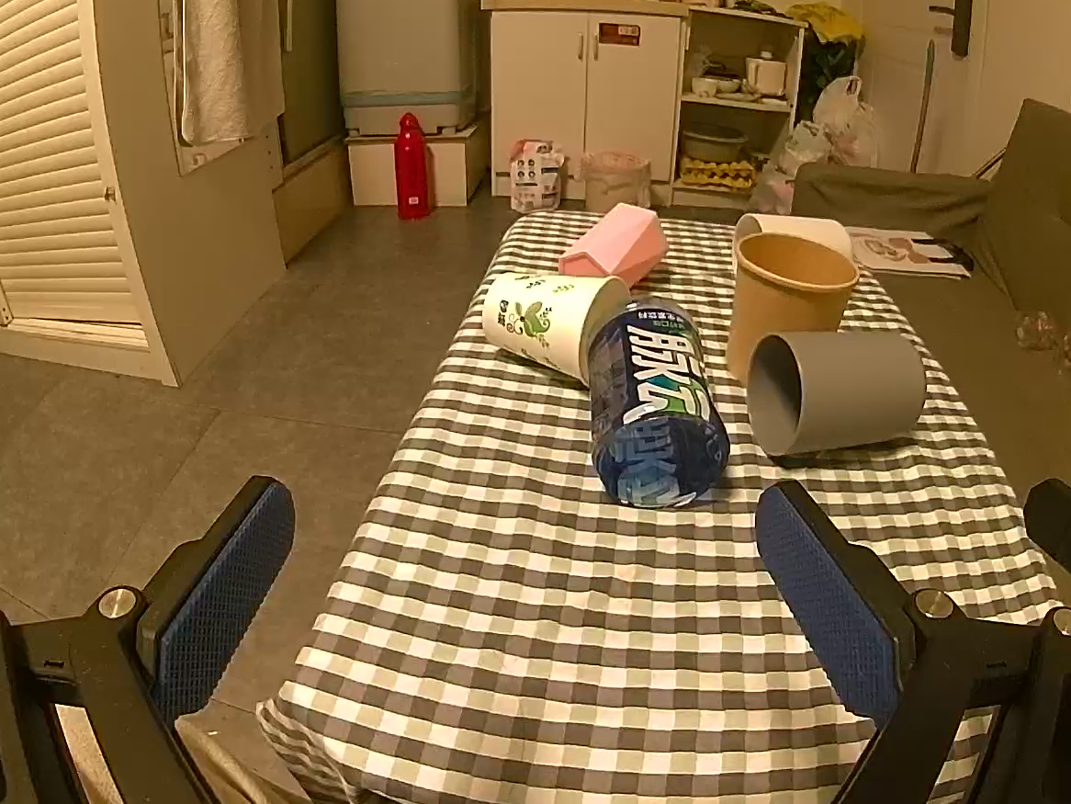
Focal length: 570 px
With pixel columns counted from the left edge, is the centre column minus the brown paper cup near (796, 285)'s column positive or negative?
1) positive
2) negative
=> 2) negative
Which half of the photo would you search to find the brown paper cup near (796, 285), left or right?
1) left
2) right
=> 2) right
If a pointer moved straight across the picture from left to right, would it pass the white cup near (546, 318) before the grey cup near (817, 389)?
1) yes
2) no
=> 1) yes
Would pushing the grey cup near (817, 389) to the right, as seen from the camera, move it toward the white cup near (546, 318)?
1) no
2) yes
=> 1) no
